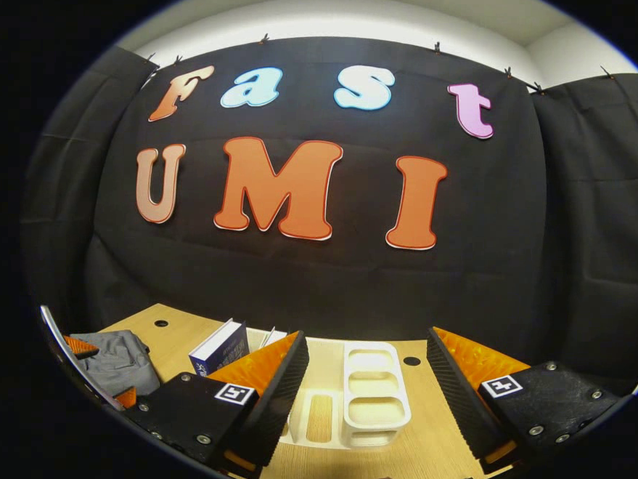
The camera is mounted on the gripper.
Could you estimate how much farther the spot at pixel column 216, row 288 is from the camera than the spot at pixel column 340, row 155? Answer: 126 millimetres
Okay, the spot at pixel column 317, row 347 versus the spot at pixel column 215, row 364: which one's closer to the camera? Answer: the spot at pixel column 215, row 364
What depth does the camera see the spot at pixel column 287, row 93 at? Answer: 591 millimetres
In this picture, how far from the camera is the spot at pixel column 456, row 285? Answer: 613 millimetres
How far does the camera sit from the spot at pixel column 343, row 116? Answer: 580 millimetres
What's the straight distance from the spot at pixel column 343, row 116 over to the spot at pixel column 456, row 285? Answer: 675 millimetres
